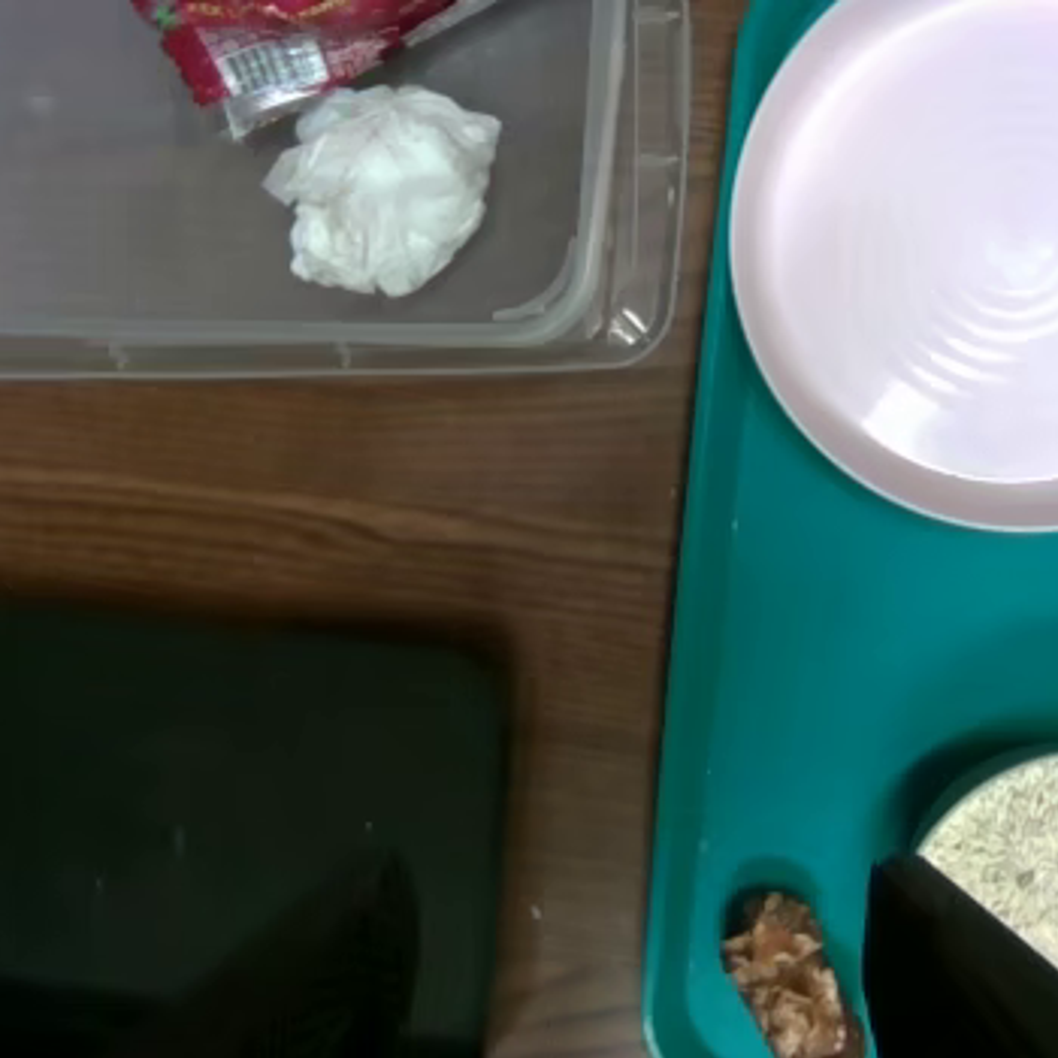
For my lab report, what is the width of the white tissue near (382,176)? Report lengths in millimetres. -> Approx. 71 millimetres
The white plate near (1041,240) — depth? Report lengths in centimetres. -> Approx. 31.8 centimetres
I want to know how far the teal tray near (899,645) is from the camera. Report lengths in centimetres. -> Approx. 33.7 centimetres
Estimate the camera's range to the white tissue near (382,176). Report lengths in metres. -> Approx. 0.303 metres
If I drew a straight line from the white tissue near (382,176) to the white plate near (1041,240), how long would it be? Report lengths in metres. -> Approx. 0.211 metres
